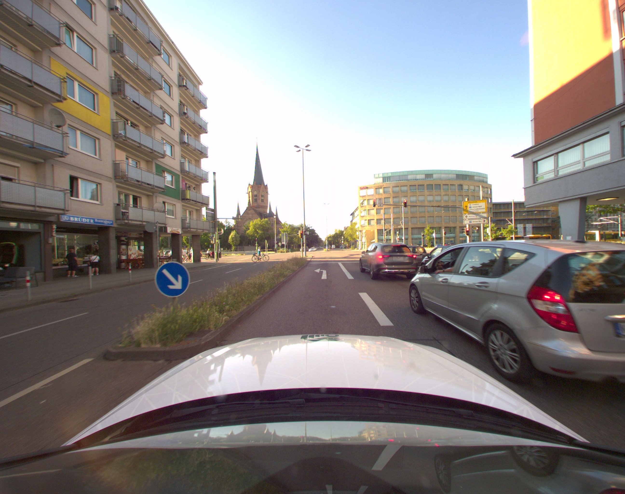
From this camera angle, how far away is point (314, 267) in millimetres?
16178

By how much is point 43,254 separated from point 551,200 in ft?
98.8

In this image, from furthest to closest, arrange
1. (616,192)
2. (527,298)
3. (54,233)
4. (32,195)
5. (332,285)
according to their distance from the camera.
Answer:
(616,192) > (54,233) > (32,195) > (332,285) > (527,298)

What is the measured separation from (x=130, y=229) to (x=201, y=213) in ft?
33.2

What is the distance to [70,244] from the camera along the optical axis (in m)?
18.0

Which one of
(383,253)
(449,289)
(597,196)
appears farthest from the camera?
(597,196)

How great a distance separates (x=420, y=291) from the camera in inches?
192

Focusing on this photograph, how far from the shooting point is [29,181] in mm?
11576

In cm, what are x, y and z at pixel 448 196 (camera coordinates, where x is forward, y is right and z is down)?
(7776, 4386, -1602)

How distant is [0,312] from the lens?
671cm

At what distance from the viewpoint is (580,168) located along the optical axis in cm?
1395

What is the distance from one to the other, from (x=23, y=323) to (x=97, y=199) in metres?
12.5

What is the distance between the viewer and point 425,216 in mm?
77305

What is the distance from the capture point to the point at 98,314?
19.7 feet

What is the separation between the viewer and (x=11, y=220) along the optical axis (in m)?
10.6

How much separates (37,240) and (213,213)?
1953 cm

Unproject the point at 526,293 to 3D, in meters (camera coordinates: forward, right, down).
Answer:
(2.50, 2.24, 0.50)

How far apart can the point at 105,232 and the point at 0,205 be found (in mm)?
6029

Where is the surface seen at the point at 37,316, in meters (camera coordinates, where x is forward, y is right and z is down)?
(6.13, -7.34, 1.84)

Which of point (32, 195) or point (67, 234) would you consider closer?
point (32, 195)

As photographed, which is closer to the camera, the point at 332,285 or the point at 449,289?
the point at 449,289

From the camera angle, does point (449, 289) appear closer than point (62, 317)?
Yes

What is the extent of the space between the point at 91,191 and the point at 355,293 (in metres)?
17.5
